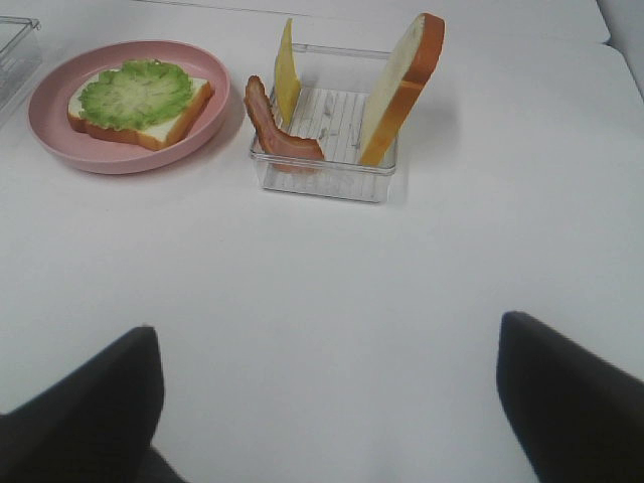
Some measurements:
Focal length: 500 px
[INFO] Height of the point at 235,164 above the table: 0.000 m.
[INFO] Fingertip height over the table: 0.238 m.
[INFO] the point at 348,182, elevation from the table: 0.025 m.
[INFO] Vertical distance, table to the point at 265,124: 0.056 m.
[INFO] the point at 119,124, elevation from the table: 0.026 m.
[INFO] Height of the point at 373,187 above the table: 0.021 m.
